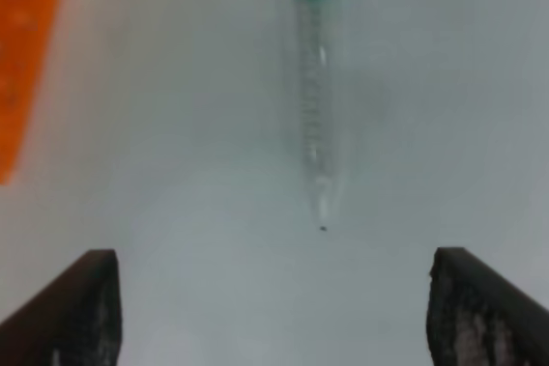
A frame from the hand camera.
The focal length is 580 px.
Prompt: If we only count the gripper's forward direction, how far is the orange test tube rack located at column 2, row 33 from the fingertips?
Response: 0.171 m

Prompt: Could you tell me how far to the left or right the orange test tube rack located at column 2, row 33 is from the fingers?
Response: Left 0.119 m

Prompt: Along the gripper frame's vertical axis, how far is the orange test tube rack located at column 2, row 33 from where the gripper points?
Response: Up 0.017 m

